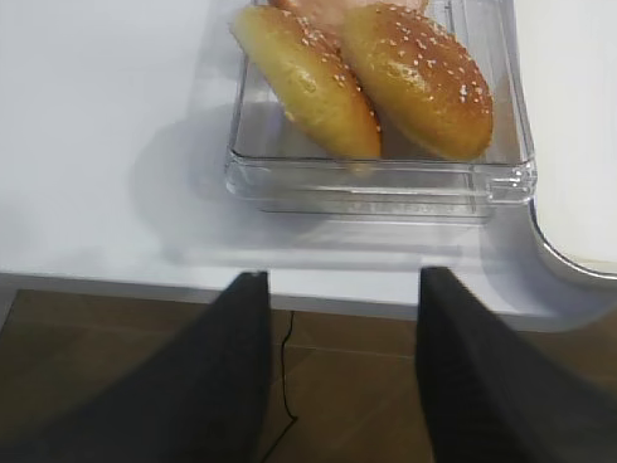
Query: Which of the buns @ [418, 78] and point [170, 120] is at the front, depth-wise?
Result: I'd say the buns @ [418, 78].
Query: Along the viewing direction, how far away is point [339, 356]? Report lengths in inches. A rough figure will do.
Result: 45 inches or so.
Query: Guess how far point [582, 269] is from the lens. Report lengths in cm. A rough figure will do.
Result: 28 centimetres or so.
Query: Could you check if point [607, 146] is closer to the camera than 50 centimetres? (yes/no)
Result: yes
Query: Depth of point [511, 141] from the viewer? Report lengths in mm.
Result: 303 millimetres.
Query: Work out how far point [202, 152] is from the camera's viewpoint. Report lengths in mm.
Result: About 363 millimetres from the camera.
